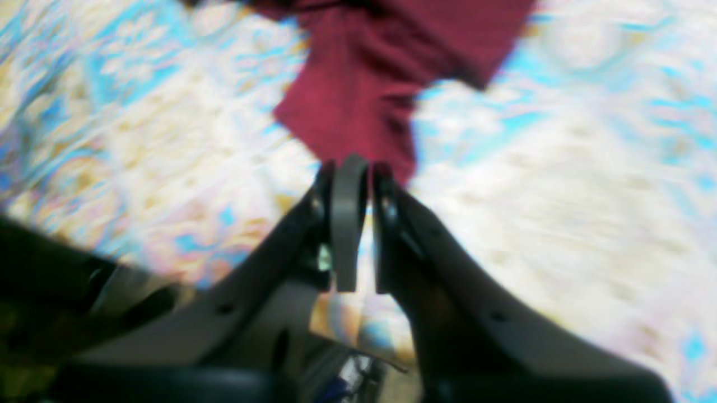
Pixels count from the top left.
### depth from camera for the table near (559, 196)
A) 15.6 cm B) 10.1 cm
A

### Farther one, pixel (313, 221) or pixel (105, 158)?
A) pixel (313, 221) B) pixel (105, 158)
B

### I'd like the distance from the camera to the t-shirt near (369, 83).
A) 3.4 cm B) 10.8 cm C) 6.0 cm D) 19.2 cm
D

### Could you estimate how far pixel (307, 83) is from the camera?
A) 12.1 cm B) 20.1 cm
B

### What depth would a depth sensor at the camera report for pixel (633, 29)?
A) 31.6 cm B) 8.6 cm C) 16.5 cm D) 4.5 cm
C

### does pixel (206, 170) sit closer to the lens than pixel (671, 279) does
A) Yes B) No
B

### Are the camera and pixel (418, 145) separated by more than 14 cm?
A) No B) Yes
B

### Estimate how far the t-shirt near (369, 83) lies from the table near (559, 196) in the physical scene.
A) 12.5 cm B) 17.7 cm
A

